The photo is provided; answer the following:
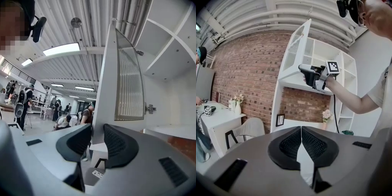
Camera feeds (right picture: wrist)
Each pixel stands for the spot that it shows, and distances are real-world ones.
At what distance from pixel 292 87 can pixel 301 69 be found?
0.570 metres

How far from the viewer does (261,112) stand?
0.834 m

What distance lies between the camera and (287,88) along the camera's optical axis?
0.824 meters

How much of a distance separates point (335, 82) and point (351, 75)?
28.24 inches

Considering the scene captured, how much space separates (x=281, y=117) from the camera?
0.708 m

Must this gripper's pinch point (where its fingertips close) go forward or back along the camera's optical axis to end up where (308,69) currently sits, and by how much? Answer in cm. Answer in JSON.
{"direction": "forward", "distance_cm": 13.7}

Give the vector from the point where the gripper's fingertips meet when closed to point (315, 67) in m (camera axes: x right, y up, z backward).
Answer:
(0.073, 0.193, -0.128)

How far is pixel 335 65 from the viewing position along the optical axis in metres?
0.203

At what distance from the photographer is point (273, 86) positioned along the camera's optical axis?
2.730ft

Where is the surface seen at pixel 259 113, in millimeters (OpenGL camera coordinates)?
(-528, -242, -834)

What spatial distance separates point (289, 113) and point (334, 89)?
2.276 ft

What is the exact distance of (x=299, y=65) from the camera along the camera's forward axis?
0.257 metres

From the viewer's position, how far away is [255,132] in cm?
66.1

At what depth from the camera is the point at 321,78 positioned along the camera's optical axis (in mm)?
229

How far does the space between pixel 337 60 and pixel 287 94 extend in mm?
883

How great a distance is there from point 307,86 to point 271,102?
56.8cm

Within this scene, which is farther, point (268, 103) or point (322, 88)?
point (268, 103)

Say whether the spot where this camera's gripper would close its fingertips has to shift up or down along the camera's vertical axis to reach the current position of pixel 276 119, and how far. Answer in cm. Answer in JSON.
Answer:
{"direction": "down", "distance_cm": 19.9}

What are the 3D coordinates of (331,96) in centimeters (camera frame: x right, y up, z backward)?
(53.2, 2.0, -72.4)

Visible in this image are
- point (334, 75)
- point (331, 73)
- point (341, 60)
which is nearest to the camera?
point (331, 73)

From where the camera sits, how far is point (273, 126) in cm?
54.8

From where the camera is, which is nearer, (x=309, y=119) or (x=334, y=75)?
(x=334, y=75)

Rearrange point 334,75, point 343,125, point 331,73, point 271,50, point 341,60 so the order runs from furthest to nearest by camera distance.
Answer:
point 271,50 → point 343,125 → point 341,60 → point 334,75 → point 331,73

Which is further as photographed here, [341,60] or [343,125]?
[343,125]

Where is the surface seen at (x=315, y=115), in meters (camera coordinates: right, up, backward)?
(0.324, -0.279, -0.833)

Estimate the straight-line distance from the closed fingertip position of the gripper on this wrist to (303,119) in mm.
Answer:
782

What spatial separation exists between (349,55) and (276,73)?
3.765ft
